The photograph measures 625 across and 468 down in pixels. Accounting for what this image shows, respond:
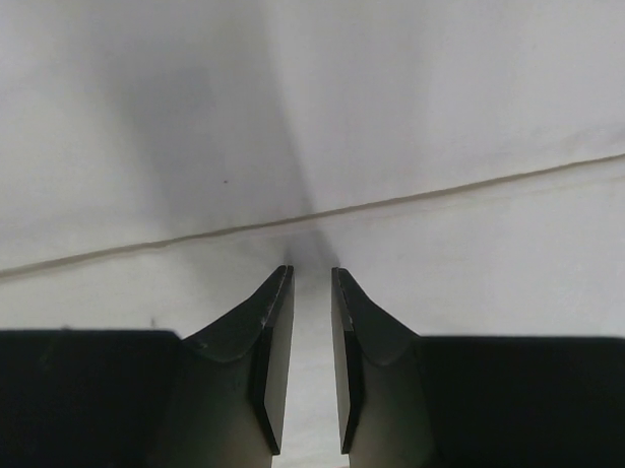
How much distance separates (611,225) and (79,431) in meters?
0.194

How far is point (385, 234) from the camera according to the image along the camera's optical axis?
151mm

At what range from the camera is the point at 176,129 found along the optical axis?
0.134 meters

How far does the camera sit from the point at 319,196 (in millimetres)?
144

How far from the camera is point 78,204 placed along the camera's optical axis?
141mm

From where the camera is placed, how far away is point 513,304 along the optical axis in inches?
6.63

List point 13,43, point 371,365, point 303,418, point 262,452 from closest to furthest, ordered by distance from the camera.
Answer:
point 371,365 → point 262,452 → point 13,43 → point 303,418

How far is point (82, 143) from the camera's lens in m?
0.134

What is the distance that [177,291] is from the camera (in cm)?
15.8

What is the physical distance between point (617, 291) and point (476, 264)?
76mm

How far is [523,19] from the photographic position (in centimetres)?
12.8

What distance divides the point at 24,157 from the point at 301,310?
11.1 cm

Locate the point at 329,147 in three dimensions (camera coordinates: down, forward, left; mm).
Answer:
(-31, 141, -6)

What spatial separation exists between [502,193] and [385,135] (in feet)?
0.163

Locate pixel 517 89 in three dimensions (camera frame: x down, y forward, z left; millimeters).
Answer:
(-50, 136, -72)

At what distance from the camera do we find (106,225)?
0.144 m

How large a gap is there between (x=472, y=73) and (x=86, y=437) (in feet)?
0.472

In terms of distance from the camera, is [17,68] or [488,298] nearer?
[17,68]

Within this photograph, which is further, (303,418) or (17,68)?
(303,418)

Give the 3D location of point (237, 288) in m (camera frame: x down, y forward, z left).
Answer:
(0.022, 0.159, 0.030)

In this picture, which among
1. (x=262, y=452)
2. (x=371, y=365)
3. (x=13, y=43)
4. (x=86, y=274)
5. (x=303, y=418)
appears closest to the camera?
(x=371, y=365)

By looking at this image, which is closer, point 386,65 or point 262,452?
point 262,452

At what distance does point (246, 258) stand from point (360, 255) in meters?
0.044
